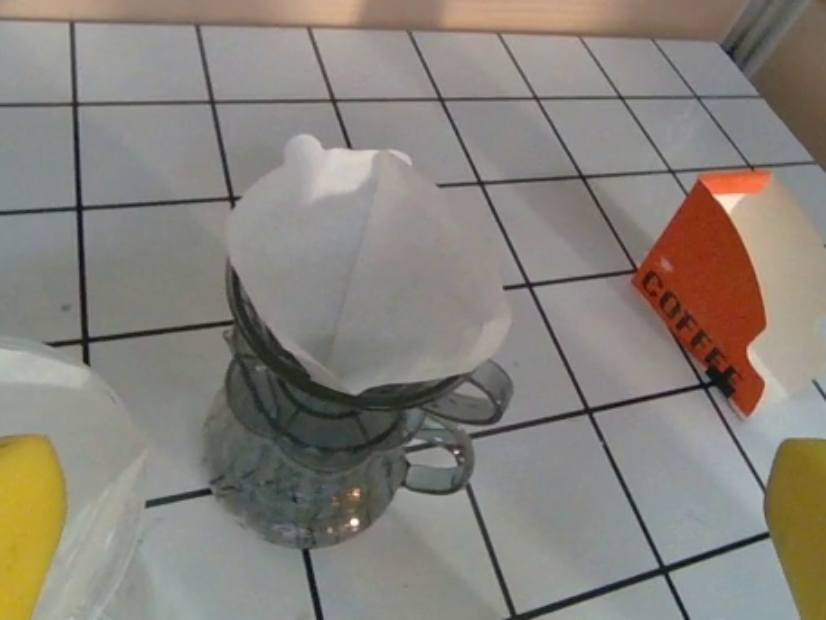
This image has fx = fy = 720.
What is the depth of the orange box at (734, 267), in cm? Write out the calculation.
Real span: about 15.1 cm
Opposite edges: (684, 201), (816, 375)
Span in pixels = sqrt((816 - 684)^2 + (375 - 201)^2) = 218 px
Distance from the camera = focal length * real span / span in pixels = 720 * 15.1 / 218 = 49.9 cm
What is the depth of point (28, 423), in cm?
21.0
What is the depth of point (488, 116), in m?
0.640
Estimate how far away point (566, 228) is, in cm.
57.3
